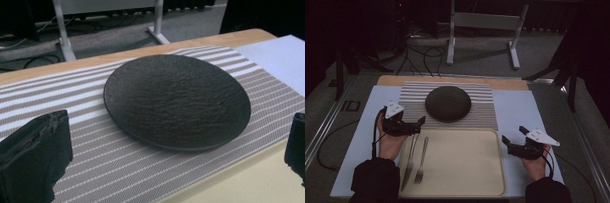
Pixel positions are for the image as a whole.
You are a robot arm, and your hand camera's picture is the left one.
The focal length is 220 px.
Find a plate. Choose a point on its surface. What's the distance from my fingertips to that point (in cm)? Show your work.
Where the fingertips would meet: pixel (176, 126), depth ~ 11.4 cm
Plate: pixel (176, 98), depth ~ 32.7 cm
Forward = object depth - fingertip depth = 32.7 - 11.4 = 21.3 cm
Right of the fingertips ~ 1.8 cm
Down from the fingertips ~ -2.7 cm
Straight-line distance = sqrt(forward**2 + right**2 + down**2) = sqrt(21.3**2 + 1.8**2 + (-2.7)**2) = 21.5 cm
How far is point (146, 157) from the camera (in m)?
0.258
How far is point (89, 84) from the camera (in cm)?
35.0
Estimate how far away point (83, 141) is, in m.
0.268
